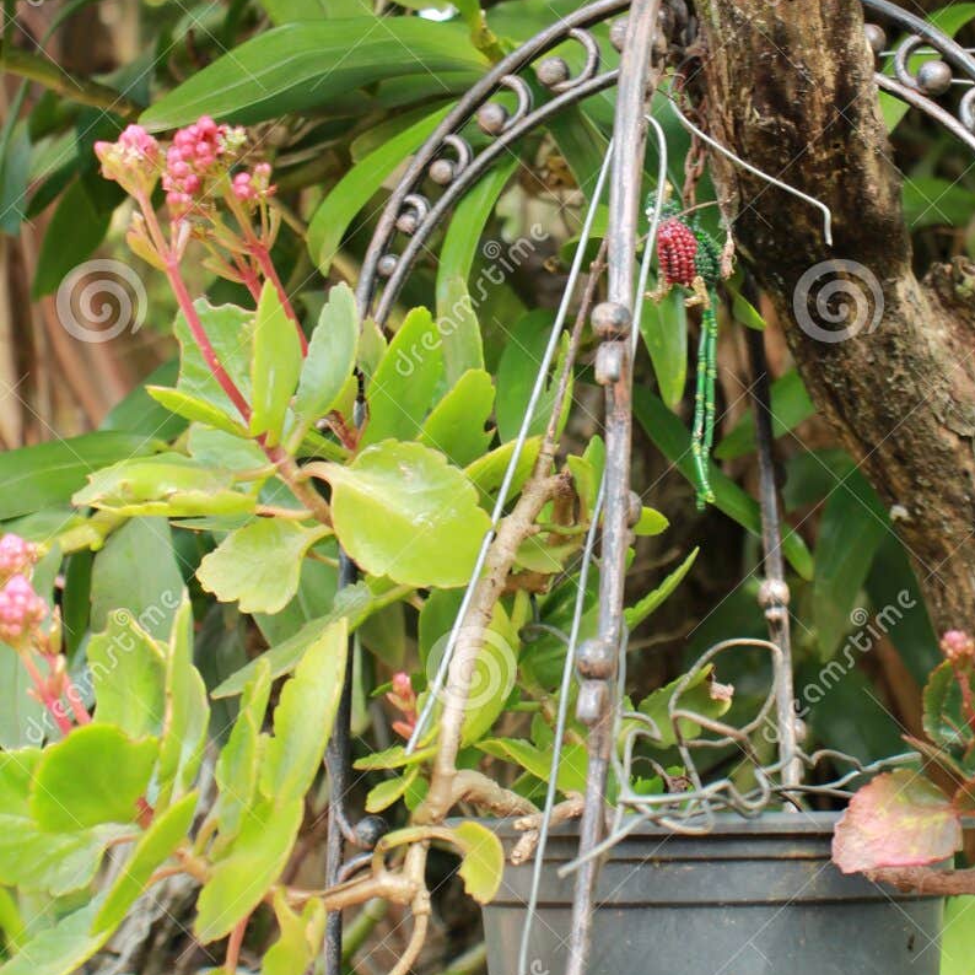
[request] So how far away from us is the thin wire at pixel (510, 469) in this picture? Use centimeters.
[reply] 103.6 cm
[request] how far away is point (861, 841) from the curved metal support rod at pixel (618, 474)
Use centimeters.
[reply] 15.0 cm
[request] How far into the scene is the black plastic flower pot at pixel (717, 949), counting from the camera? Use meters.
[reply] 1.001 m
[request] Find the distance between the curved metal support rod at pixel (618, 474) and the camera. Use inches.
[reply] 36.6 in
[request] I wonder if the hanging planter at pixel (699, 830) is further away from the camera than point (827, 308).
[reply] no
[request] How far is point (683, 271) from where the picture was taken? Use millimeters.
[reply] 1063 mm
